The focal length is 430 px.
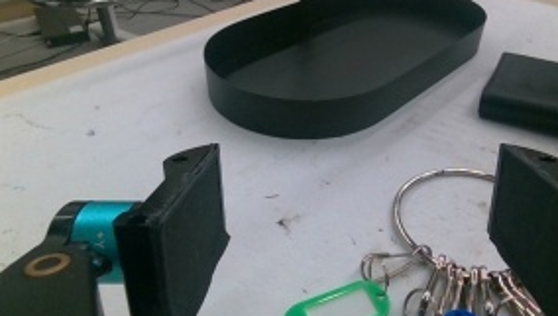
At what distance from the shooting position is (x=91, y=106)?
32.8 centimetres

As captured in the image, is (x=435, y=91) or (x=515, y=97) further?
(x=435, y=91)

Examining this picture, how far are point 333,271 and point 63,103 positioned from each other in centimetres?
24.7

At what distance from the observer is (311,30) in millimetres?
428

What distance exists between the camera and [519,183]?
0.307 ft

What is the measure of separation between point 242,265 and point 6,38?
2.27 m

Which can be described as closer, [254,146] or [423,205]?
[423,205]

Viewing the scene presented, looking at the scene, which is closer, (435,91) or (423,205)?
(423,205)

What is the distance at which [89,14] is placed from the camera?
2033 millimetres

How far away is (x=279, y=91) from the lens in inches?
13.32

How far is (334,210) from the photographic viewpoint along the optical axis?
0.763ft

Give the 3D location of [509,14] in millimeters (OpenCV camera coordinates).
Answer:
(268, -167, 473)

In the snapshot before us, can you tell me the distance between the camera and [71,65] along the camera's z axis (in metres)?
0.39

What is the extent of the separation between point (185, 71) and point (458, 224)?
0.833ft

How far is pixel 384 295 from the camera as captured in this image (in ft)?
0.61

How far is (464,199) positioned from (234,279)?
0.446ft

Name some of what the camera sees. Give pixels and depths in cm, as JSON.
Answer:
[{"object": "tags", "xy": [334, 315], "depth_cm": 18.2}]

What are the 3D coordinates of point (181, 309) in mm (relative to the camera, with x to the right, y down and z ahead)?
(-18, 29, 82)
